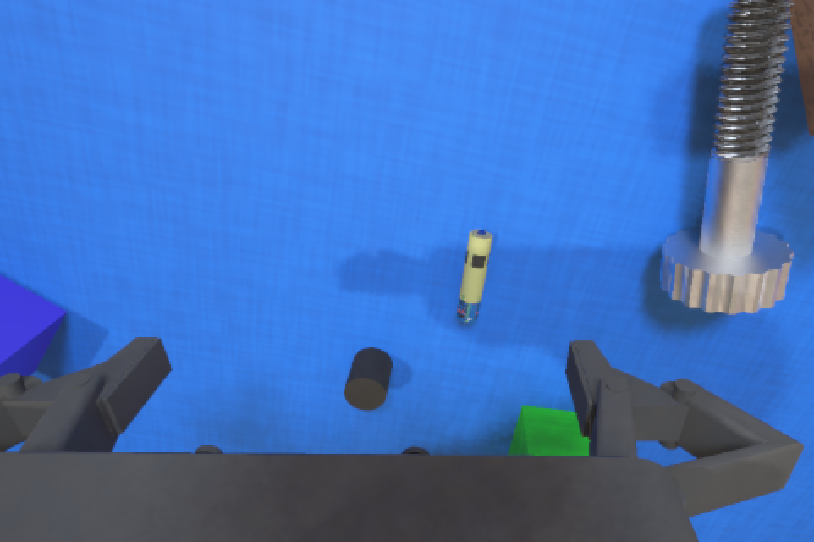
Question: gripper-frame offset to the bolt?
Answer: Right by 124 millimetres; up by 23 millimetres; forward by 75 millimetres.

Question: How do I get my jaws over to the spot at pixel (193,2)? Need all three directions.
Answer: Left by 73 millimetres; up by 77 millimetres; forward by 109 millimetres.

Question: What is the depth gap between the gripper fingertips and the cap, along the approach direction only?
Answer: Roughly 82 millimetres.

